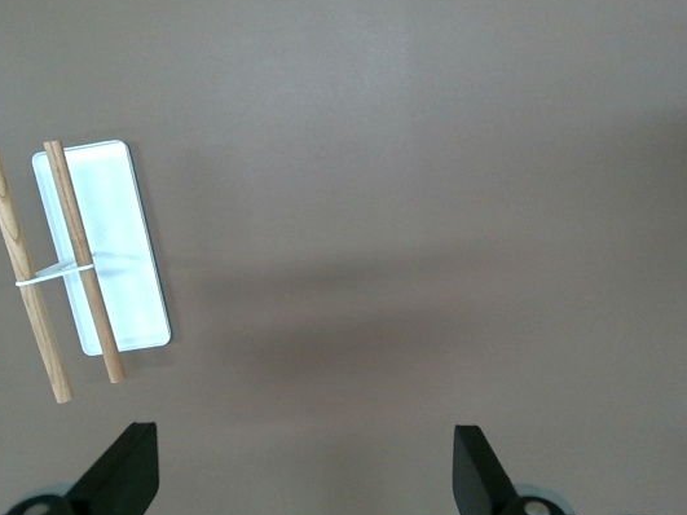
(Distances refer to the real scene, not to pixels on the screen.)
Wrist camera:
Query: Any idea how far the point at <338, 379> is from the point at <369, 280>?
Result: Approx. 0.130 m.
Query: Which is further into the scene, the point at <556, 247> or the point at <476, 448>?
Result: The point at <556, 247>.
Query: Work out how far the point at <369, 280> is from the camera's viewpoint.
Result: Approx. 0.586 m.
